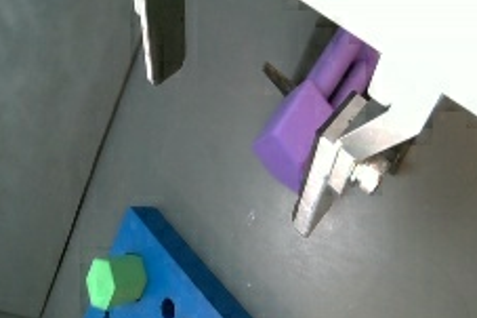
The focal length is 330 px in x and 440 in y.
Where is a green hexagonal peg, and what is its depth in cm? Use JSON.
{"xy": [116, 281], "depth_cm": 33.0}
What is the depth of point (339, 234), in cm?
32.1
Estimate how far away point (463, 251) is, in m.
0.273
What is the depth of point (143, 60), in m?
0.446
